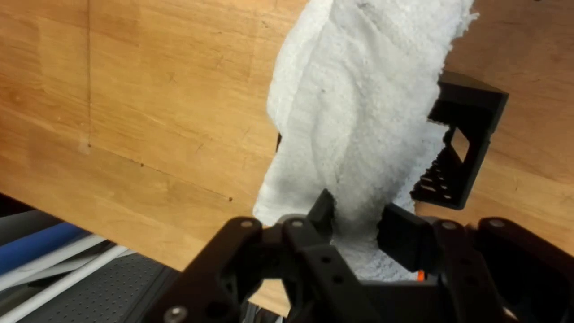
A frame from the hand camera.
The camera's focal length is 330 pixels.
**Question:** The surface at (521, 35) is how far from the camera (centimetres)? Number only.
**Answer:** 28.4

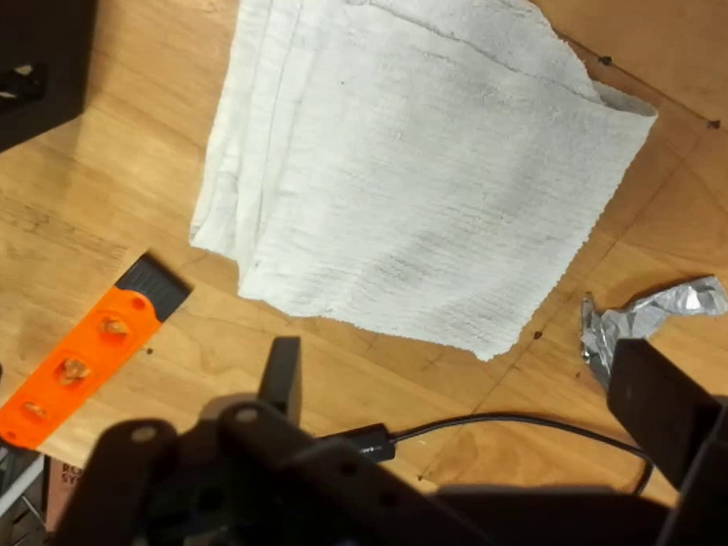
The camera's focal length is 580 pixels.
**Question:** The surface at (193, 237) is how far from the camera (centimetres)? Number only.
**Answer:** 36.6

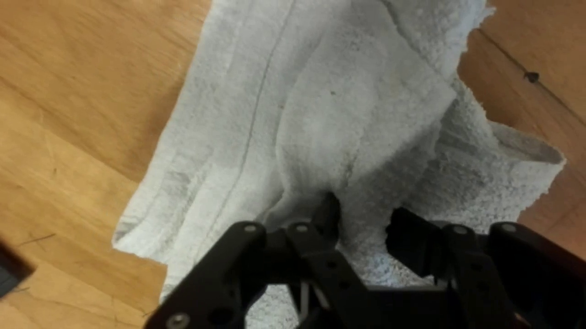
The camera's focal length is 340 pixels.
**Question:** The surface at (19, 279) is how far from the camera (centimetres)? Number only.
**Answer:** 19.8

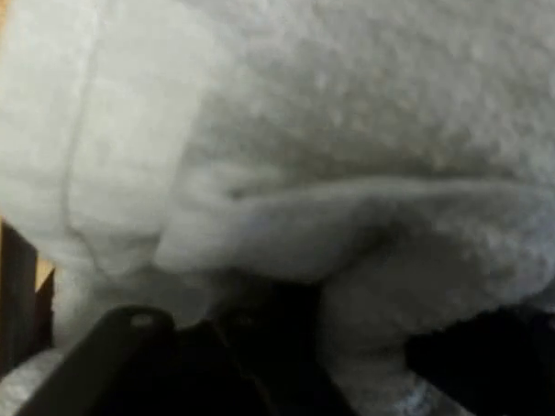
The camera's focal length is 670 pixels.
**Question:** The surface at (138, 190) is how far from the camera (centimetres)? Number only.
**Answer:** 12.2

